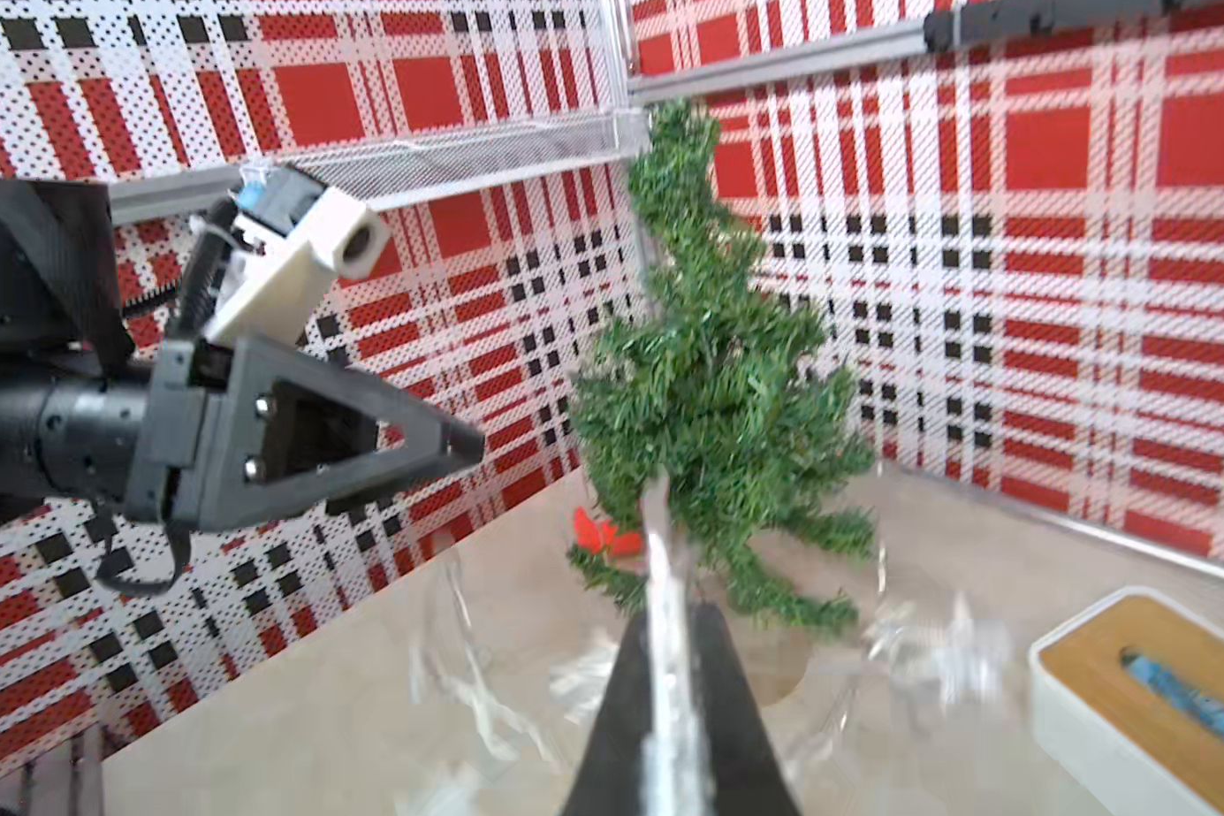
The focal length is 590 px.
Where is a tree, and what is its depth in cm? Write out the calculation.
Pixel: (701, 400)
Edges: (582, 457), (822, 329)
Size in pixels = sqrt((822 - 582)^2 + (457 - 329)^2) = 272 px
Real size ≈ 17.4 cm
Distance = focal length * real size / size in pixels = 590 * 17.4 / 272 = 37.7 cm
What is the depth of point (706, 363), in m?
0.41
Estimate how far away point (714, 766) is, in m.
0.06
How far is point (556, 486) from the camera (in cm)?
79.1
